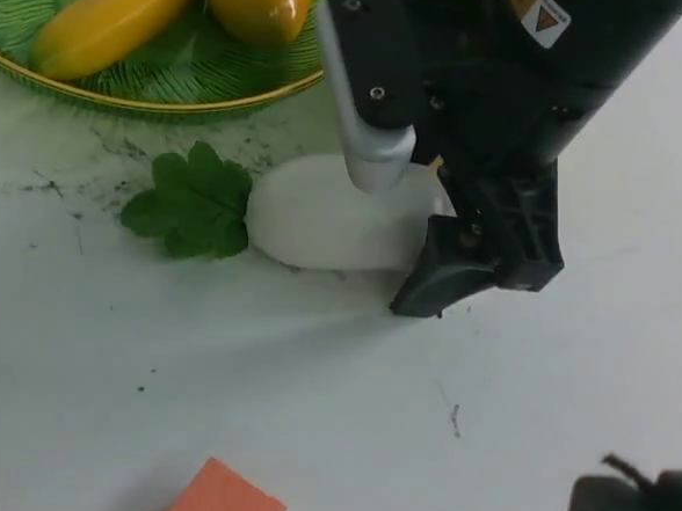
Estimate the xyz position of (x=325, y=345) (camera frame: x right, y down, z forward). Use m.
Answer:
(-0.007, 0.041, 0.476)

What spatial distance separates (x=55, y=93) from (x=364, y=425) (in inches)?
8.55

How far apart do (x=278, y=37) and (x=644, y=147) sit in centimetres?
21.6

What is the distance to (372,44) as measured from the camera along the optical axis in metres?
0.384

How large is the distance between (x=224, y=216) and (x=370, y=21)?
0.434ft

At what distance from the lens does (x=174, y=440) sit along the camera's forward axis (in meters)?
0.429

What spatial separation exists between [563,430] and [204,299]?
171 mm

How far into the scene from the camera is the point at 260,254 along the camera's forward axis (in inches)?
19.47

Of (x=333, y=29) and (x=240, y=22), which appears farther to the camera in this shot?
(x=240, y=22)

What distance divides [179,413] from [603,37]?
0.222m

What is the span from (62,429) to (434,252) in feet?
0.548

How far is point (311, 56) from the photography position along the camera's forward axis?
55.8cm

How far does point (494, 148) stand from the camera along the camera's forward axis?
16.07 inches

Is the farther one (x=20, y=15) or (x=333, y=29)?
(x=20, y=15)

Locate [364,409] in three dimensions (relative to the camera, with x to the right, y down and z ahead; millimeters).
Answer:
(10, 68, 463)

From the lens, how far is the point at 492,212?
41.3cm

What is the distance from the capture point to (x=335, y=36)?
38.5cm

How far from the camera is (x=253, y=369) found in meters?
0.462

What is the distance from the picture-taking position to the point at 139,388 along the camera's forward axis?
441 millimetres

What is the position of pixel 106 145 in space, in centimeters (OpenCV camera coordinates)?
(-11.7, -5.5, 51.5)
